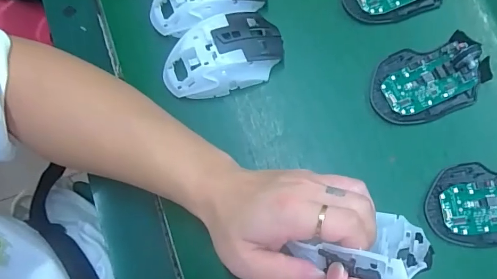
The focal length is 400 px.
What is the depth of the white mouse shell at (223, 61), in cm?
38.3
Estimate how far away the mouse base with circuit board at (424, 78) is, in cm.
38.3
